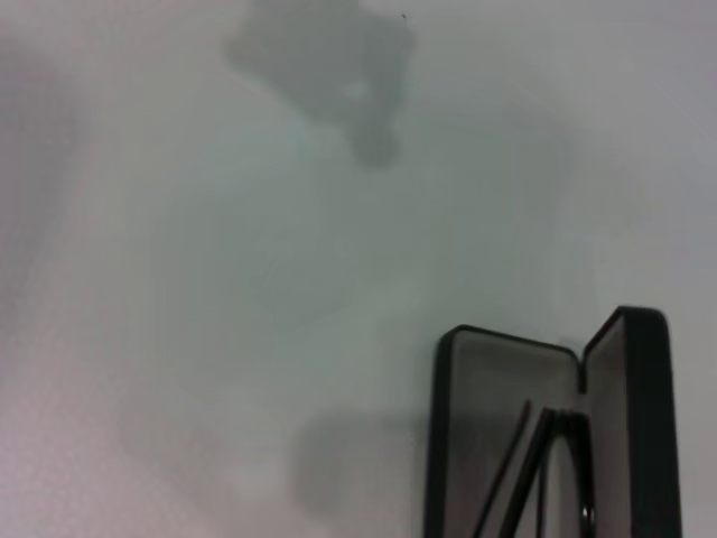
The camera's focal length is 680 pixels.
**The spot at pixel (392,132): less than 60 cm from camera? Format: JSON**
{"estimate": true}

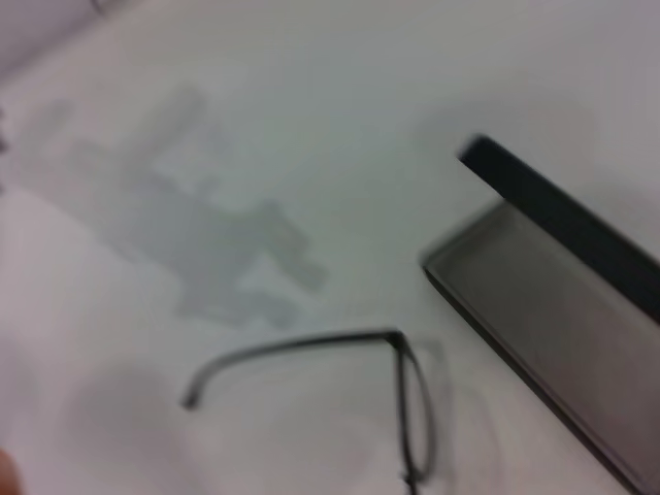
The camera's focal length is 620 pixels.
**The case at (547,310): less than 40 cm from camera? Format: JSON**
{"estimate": true}

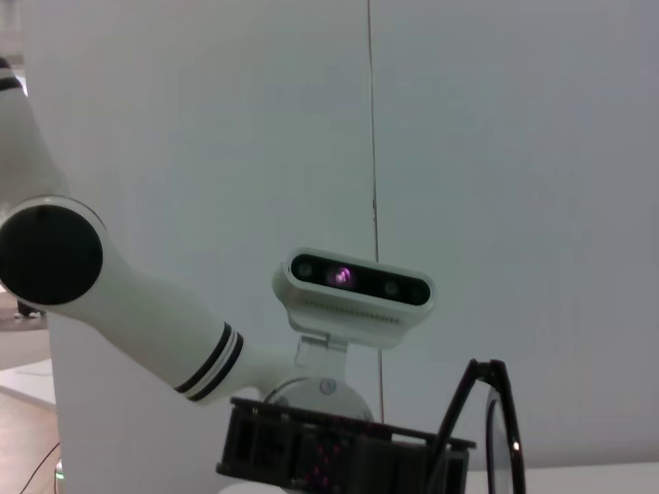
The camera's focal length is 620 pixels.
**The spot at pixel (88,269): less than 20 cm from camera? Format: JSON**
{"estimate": false}

